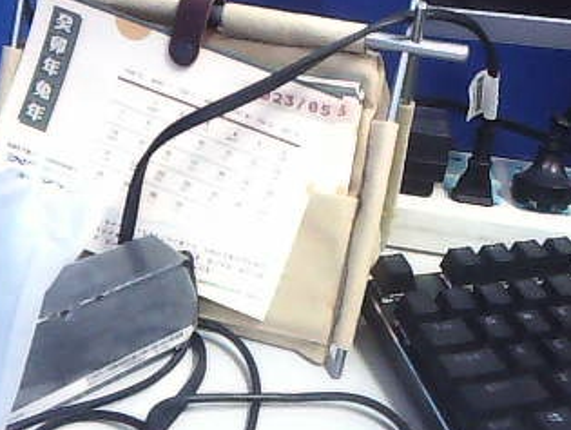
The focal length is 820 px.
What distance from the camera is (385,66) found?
394 mm

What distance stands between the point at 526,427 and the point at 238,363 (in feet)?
0.45

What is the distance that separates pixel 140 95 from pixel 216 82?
0.128ft

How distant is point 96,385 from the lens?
0.37 metres

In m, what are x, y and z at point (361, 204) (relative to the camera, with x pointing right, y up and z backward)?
(0.036, 0.005, -0.385)

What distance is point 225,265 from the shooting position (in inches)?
15.80

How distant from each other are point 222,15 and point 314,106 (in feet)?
0.20

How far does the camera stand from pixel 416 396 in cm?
36.0

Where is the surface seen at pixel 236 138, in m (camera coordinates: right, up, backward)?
(-0.023, 0.037, -0.393)

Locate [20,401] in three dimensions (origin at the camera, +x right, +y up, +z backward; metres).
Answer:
(-0.109, -0.077, -0.345)

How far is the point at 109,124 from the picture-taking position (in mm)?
404

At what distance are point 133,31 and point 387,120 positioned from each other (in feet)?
0.43

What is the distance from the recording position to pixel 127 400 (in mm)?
365

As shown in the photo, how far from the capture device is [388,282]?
39.9 centimetres

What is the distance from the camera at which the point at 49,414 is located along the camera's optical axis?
349mm

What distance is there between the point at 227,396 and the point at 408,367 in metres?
0.08

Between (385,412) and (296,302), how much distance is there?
6.9 cm

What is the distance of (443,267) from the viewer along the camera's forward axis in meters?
0.41
